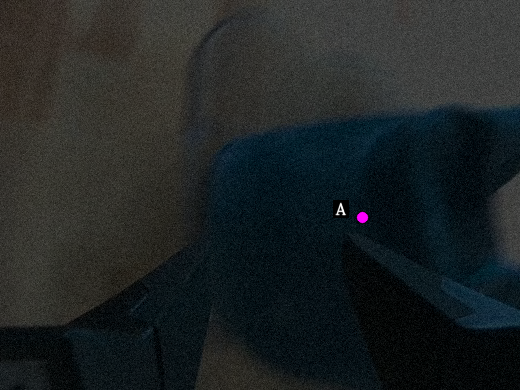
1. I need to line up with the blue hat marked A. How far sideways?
39 millimeters right, approximately.
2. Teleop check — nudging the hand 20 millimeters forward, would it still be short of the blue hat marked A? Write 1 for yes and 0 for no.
1
